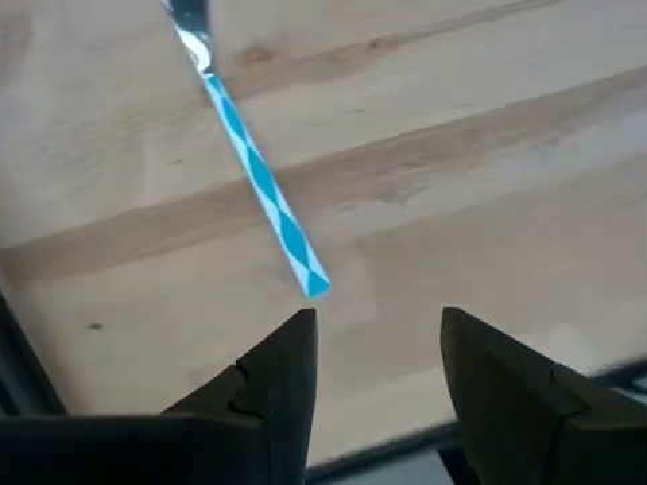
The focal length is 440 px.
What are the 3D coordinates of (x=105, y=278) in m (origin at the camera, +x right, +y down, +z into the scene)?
(-0.111, 0.018, 0.224)

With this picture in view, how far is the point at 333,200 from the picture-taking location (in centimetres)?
22.7

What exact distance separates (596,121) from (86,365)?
0.306 m

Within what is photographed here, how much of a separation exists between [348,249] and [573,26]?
0.162 m

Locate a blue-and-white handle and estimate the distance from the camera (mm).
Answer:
[262,189], 217 mm

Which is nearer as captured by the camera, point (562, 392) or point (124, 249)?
point (562, 392)

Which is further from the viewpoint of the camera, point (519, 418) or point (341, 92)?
point (341, 92)

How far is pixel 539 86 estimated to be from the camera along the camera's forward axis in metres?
0.223

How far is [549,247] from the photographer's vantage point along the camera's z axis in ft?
0.824

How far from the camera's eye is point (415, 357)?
26.1 cm

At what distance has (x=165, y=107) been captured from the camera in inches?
8.05

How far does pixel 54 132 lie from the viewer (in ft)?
0.662

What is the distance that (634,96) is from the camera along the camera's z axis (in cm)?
23.1

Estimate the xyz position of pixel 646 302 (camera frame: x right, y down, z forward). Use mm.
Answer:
(208, 39, 272)

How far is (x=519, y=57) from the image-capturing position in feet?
0.715

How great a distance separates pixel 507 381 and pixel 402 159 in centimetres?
16.9

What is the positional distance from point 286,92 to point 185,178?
0.064 meters

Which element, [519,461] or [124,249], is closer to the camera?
[519,461]
